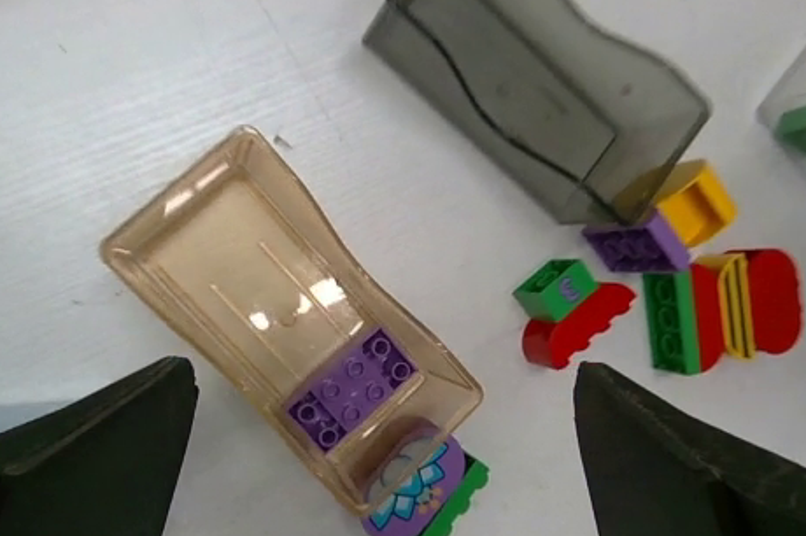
Compared with the spot now at the image centre, does the purple brick at 647,247 slip out of the picture later or earlier when the camera turns left? -> Earlier
Sweeping your gaze up the frame from its lower edge, which would you notice first, the red lego at 549,344 or the purple brick at 647,247? -> The red lego
A card covers exactly one half of the image, left or right. Which half must it be if the green lego at 561,284 is showing? -> Left
When adding a border on one side to centre the red lego at 549,344, which side gets the border, left or right? -> Right
